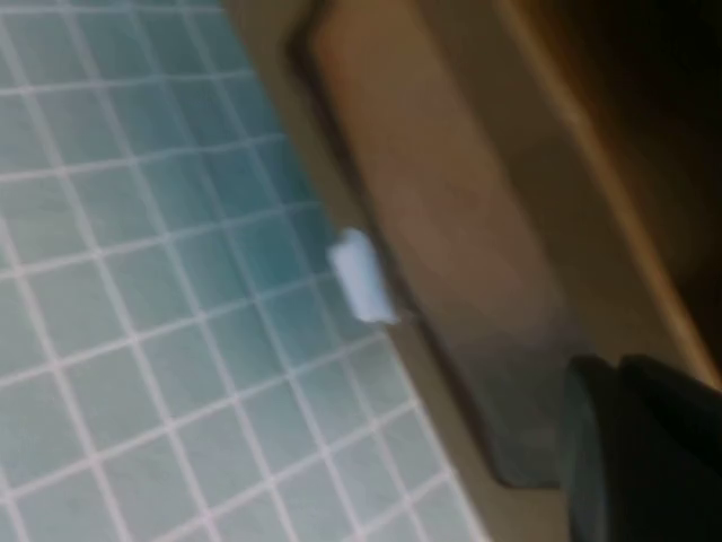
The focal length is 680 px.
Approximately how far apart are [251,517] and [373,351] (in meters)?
0.133

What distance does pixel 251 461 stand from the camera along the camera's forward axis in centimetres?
38.1

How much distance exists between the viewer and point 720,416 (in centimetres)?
8.8

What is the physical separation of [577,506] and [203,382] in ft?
0.984

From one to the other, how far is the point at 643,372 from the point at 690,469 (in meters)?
0.035

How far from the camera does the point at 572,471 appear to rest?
0.361 ft

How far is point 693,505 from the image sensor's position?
6.1 cm

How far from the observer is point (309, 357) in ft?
1.396

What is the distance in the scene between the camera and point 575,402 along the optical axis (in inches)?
4.30

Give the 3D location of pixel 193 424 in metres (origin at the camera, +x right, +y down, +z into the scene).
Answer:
(-0.086, 0.079, 0.370)

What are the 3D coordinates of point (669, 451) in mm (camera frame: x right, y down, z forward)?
(35, 19, 77)

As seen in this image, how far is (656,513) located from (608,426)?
1.12 inches

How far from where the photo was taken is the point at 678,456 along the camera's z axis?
0.075m

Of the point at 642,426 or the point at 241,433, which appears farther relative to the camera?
the point at 241,433

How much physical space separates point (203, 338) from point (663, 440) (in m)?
0.335

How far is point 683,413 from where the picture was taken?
9.0 centimetres

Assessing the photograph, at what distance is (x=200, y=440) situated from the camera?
0.369 m

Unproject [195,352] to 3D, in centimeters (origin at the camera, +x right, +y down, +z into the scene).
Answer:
(-8.8, 4.2, 38.5)

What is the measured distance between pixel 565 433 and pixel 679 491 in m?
0.053
